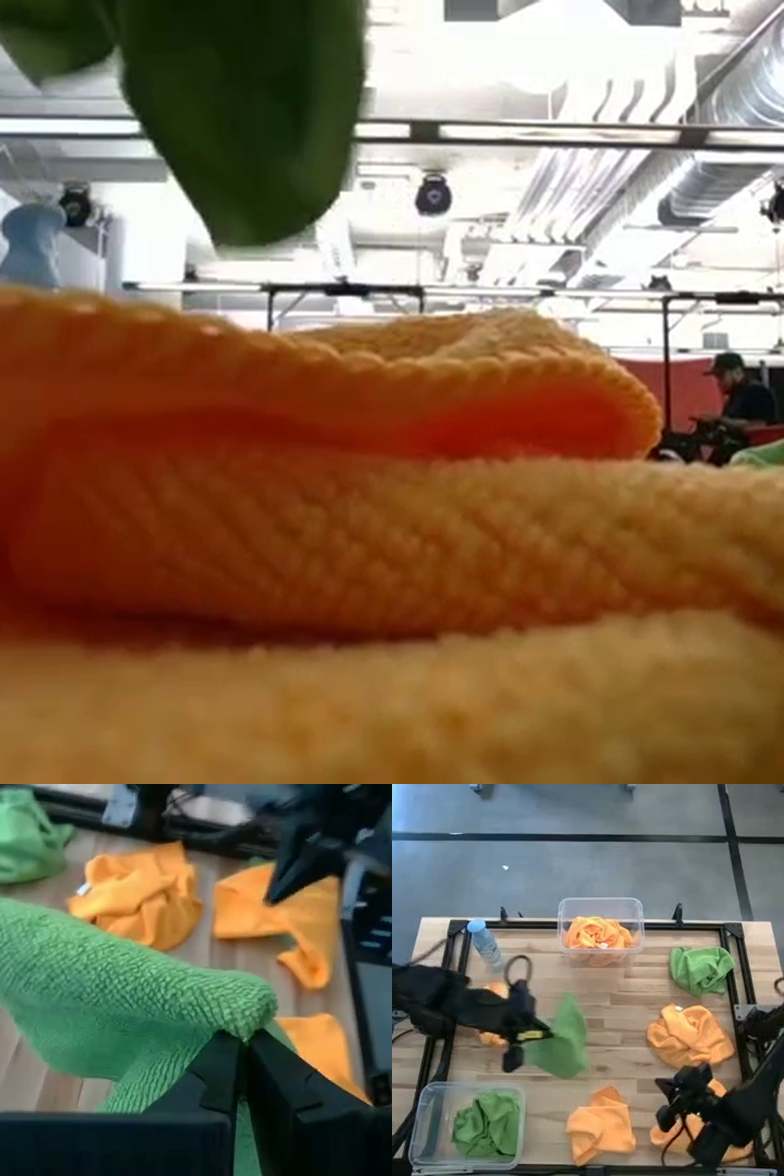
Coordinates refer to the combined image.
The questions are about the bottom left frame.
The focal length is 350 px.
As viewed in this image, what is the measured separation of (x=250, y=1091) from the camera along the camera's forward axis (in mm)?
89

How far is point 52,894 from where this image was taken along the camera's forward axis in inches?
22.07

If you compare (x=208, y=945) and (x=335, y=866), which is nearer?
(x=335, y=866)

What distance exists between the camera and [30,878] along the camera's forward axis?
0.549 metres

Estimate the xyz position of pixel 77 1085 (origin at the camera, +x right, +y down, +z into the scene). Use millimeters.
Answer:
(-138, 122, 413)

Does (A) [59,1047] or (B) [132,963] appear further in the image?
(A) [59,1047]

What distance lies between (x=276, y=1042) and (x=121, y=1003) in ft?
0.169

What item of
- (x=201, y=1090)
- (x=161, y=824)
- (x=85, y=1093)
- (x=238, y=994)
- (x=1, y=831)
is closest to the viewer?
(x=201, y=1090)

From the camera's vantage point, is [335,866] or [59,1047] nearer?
[59,1047]

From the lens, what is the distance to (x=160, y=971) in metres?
0.112

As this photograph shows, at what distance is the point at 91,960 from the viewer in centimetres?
11.7

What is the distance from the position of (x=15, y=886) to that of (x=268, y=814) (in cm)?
40.1

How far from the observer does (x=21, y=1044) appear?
42.9cm

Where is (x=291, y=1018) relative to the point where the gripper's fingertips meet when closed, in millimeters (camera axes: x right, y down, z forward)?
(118, 34, 376)

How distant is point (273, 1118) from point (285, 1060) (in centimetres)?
1.4

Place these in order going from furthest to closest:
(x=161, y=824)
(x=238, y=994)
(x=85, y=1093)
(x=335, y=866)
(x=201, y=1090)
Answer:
(x=161, y=824) > (x=85, y=1093) > (x=335, y=866) > (x=238, y=994) > (x=201, y=1090)

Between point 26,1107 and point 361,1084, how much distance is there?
0.416 meters

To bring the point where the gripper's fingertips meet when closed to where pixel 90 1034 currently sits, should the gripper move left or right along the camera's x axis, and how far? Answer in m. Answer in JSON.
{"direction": "left", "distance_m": 0.054}

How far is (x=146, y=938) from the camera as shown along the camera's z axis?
516mm

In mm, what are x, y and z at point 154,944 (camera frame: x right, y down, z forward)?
(-60, -51, 515)

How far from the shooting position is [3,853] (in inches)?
20.91

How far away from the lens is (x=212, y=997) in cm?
10.2

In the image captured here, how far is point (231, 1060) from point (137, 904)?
0.464 meters

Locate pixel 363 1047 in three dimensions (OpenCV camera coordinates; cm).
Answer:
(24.0, 9.6, 49.3)

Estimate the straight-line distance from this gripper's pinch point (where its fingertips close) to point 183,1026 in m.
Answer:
0.019

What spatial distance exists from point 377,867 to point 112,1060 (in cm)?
30.1

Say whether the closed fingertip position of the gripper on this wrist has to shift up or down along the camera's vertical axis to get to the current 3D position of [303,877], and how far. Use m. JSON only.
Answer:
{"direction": "up", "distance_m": 0.127}
